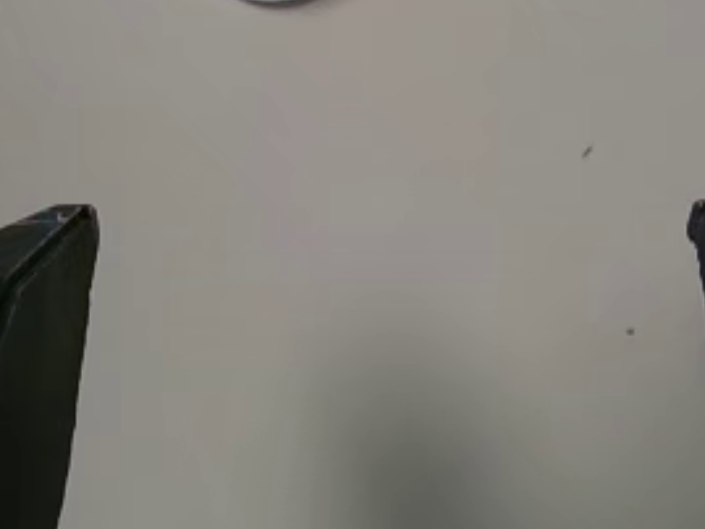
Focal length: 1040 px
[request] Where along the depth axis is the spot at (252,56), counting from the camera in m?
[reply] 0.22
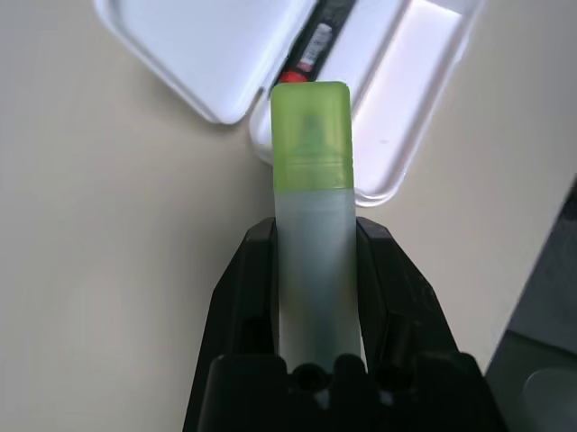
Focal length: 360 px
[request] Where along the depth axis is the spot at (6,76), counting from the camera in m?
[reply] 0.20
